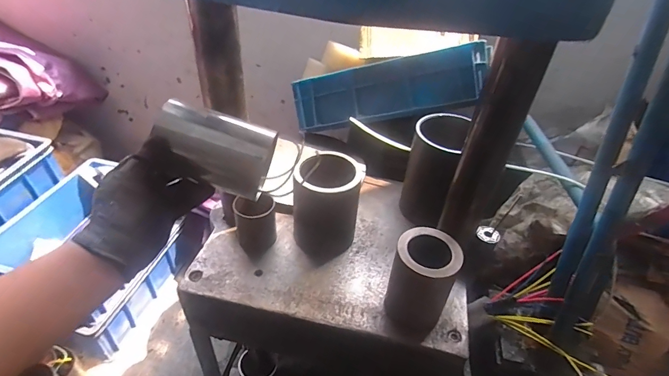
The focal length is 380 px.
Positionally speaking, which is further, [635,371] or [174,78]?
[174,78]

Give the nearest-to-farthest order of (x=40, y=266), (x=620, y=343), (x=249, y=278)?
1. (x=40, y=266)
2. (x=249, y=278)
3. (x=620, y=343)

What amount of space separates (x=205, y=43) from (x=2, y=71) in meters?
0.82

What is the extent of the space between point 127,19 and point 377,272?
3.526 feet

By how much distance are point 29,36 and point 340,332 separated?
130.6cm

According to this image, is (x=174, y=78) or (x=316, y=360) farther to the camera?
(x=174, y=78)

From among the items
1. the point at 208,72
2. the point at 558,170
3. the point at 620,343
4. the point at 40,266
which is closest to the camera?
the point at 40,266

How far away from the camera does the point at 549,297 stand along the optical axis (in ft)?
2.05

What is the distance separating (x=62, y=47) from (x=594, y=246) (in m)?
1.51

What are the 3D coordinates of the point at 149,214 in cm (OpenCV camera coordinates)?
(-19.3, 2.7, 39.3)

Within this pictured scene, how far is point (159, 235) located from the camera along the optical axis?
1.330 ft

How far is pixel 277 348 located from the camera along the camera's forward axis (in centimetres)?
84.4

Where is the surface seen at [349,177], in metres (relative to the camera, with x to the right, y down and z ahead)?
(0.024, -0.017, 0.604)

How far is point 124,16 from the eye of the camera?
3.705 ft

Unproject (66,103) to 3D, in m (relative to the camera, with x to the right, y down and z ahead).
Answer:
(-0.802, -0.252, 1.126)

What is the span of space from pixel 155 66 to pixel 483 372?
4.082 feet

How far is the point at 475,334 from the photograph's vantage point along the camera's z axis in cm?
67.6

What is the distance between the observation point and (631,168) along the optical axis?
1.519 feet

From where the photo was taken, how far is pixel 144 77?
1.25 metres

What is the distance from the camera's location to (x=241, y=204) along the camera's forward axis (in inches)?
26.15

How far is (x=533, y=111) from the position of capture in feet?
3.75

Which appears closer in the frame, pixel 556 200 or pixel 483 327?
pixel 483 327

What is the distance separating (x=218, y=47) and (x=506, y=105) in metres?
0.39
